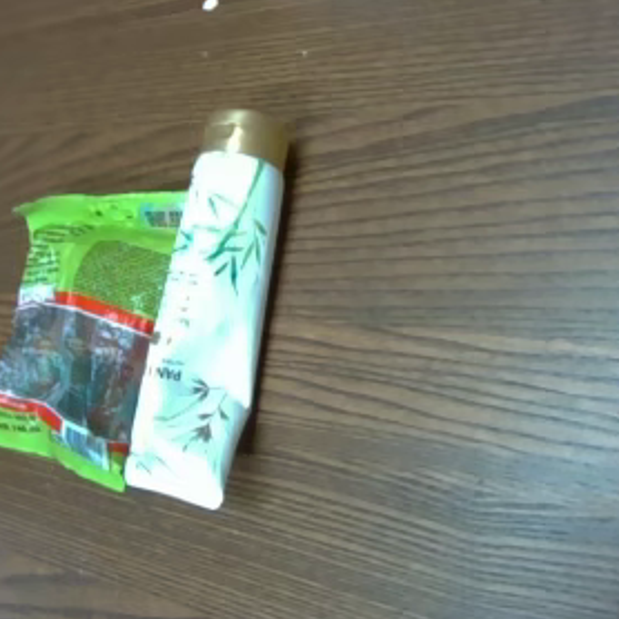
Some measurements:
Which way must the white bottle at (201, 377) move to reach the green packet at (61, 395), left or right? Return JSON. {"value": "left"}
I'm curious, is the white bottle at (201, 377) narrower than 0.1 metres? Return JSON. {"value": true}
